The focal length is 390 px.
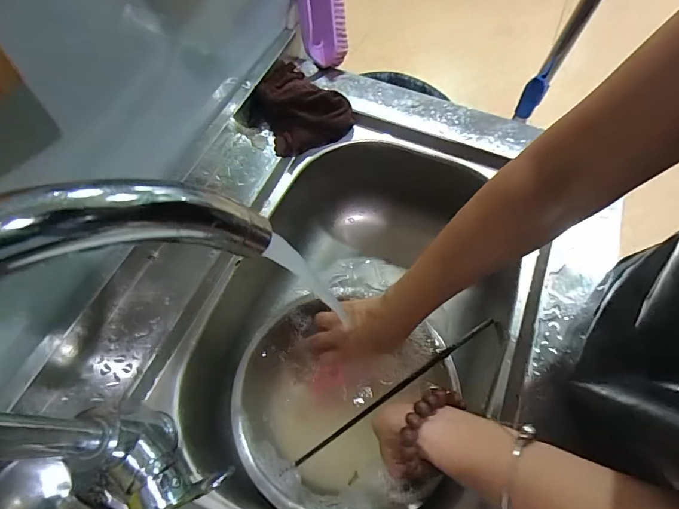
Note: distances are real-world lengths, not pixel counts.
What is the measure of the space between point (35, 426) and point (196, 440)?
156mm

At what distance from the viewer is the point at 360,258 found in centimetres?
62.7

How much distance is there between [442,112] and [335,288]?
289mm

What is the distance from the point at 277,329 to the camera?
474 millimetres

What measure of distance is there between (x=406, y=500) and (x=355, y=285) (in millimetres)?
238

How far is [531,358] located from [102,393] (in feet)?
1.402

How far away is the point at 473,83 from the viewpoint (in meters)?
1.598

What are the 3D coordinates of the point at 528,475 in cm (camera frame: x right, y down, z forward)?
(12.7, 14.8, 25.9)

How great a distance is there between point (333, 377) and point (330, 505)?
0.125 metres

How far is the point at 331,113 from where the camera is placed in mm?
519

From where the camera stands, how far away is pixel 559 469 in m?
0.259

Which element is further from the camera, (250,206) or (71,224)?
(250,206)

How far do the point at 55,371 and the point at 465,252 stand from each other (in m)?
0.399

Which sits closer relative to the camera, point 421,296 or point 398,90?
point 421,296

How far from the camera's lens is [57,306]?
382 millimetres

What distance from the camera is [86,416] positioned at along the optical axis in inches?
14.30

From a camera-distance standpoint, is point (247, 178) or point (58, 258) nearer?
point (58, 258)

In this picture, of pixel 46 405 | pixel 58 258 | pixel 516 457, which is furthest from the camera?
pixel 58 258

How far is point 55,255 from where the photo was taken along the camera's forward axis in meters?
0.391

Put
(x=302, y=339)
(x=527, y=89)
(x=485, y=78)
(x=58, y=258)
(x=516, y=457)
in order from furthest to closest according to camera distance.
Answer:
(x=485, y=78) > (x=527, y=89) > (x=302, y=339) > (x=58, y=258) > (x=516, y=457)

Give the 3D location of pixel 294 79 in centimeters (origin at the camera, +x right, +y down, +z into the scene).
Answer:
(-6.1, -23.9, 52.9)

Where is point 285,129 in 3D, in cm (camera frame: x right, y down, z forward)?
(-7.2, -16.7, 51.6)

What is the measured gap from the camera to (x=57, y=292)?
38.5 centimetres
